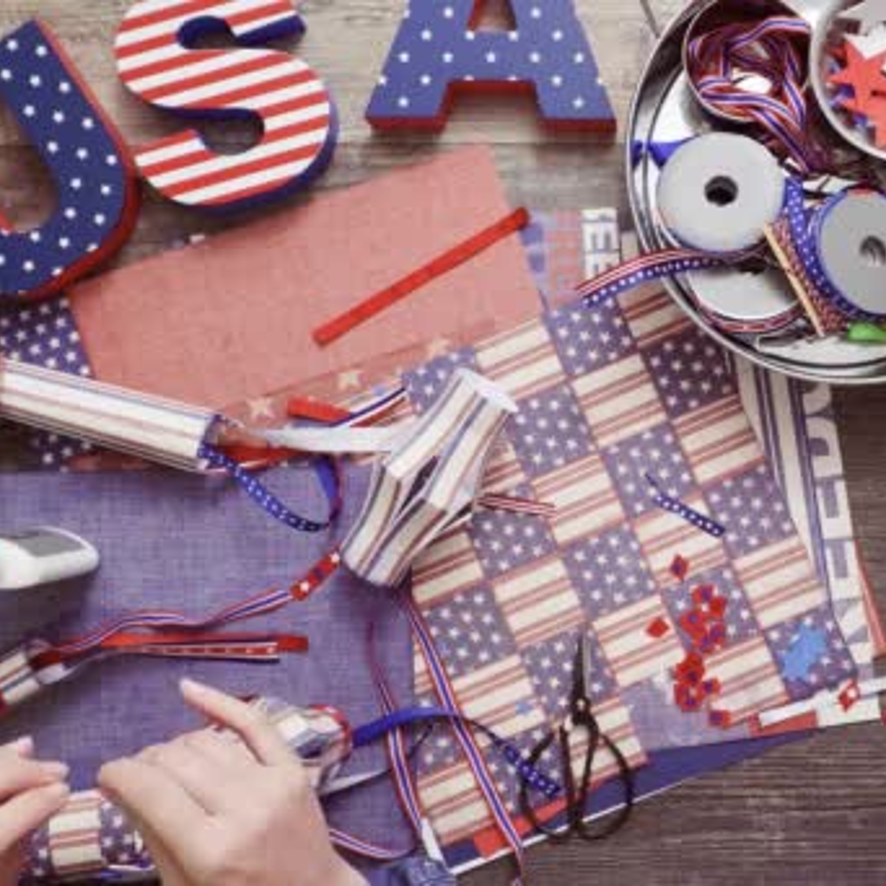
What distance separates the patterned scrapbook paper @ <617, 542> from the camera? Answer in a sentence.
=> In this image, the depth of the patterned scrapbook paper @ <617, 542> is roughly 43.6in.
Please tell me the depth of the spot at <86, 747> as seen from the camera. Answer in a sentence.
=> In camera coordinates, the spot at <86, 747> has a depth of 42.6in.
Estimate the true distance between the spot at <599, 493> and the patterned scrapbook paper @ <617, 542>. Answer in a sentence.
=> The segment joining the spot at <599, 493> and the patterned scrapbook paper @ <617, 542> has a length of 1.4in.
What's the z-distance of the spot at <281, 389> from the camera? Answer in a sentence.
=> The spot at <281, 389> is at a depth of 43.7in.
